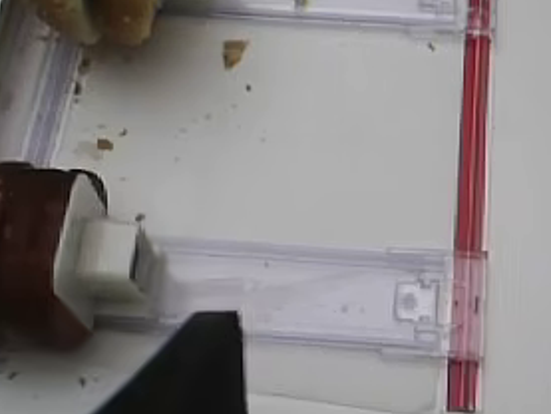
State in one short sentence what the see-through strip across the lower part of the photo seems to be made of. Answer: It seems to be made of clear plastic.
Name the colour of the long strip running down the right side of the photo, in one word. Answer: Red
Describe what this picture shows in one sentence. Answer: A close-up of a pale surface scattered with crumbs, with clear strips and a red strip around it, part of a bread-like item at the top left, and a brown and white object at the left above a black shape.
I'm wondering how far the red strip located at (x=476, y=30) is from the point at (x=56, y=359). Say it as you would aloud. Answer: One hundred ninety-nine millimetres.
